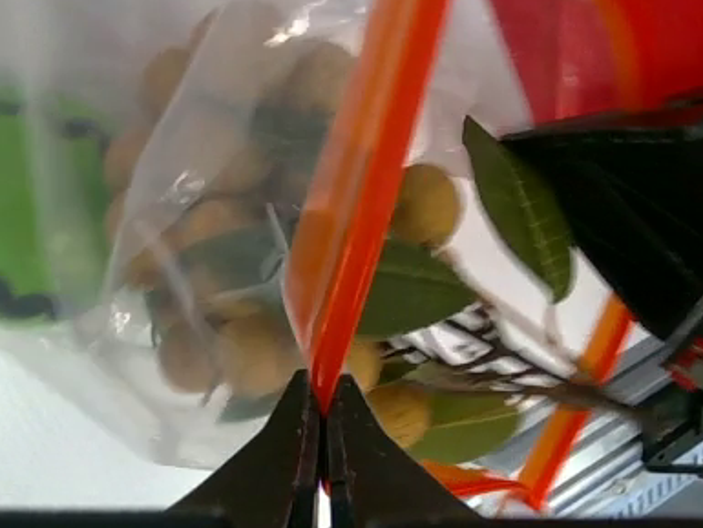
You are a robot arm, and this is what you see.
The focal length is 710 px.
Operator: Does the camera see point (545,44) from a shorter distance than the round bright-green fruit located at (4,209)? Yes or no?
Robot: No.
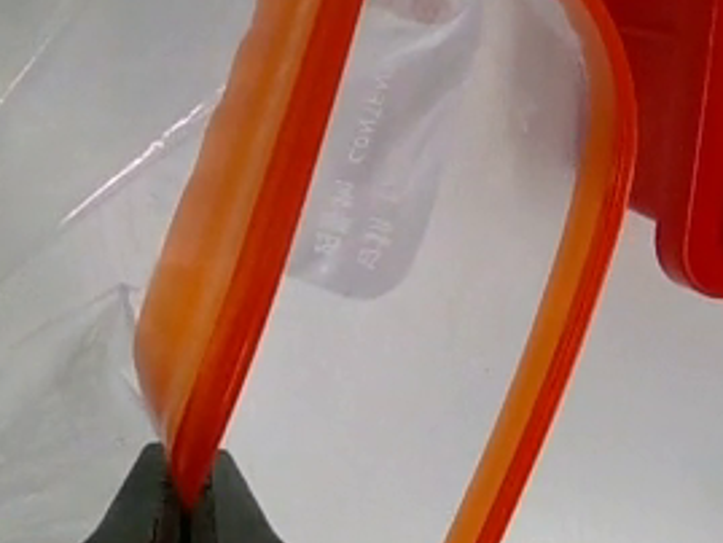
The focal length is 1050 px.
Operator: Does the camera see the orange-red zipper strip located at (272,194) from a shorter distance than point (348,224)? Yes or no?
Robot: Yes.
